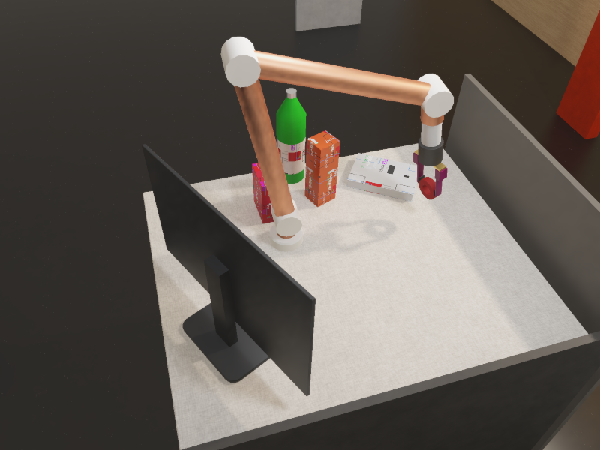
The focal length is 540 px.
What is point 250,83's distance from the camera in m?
1.108

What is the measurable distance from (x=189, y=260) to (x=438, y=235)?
723mm

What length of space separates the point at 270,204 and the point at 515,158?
2.376ft

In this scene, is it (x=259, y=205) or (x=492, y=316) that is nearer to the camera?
(x=492, y=316)

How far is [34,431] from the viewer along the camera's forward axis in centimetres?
204.5

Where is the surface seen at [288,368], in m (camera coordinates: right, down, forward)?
(-0.024, 0.298, 1.110)

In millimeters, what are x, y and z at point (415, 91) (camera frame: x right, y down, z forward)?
(265, -306, 1229)

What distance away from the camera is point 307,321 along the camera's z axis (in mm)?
922

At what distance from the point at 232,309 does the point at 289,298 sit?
0.292m

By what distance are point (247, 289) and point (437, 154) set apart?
0.633 m

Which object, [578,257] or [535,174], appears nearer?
[578,257]

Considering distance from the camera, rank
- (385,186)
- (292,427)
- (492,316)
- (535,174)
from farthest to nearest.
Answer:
(385,186) > (535,174) > (492,316) > (292,427)

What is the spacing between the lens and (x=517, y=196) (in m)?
1.579

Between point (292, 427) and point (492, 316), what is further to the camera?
point (492, 316)

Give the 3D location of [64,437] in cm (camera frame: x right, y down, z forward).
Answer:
(-89.5, 80.7, 203.1)

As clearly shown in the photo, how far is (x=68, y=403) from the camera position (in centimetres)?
212.7

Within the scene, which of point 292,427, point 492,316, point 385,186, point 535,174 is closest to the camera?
point 292,427

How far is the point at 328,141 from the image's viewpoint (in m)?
1.500

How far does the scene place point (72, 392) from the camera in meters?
2.158

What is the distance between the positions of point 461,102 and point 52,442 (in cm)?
192.7

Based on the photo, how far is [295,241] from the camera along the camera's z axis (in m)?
1.484

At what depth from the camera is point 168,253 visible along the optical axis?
148.9 cm

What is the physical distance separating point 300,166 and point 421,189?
0.382m
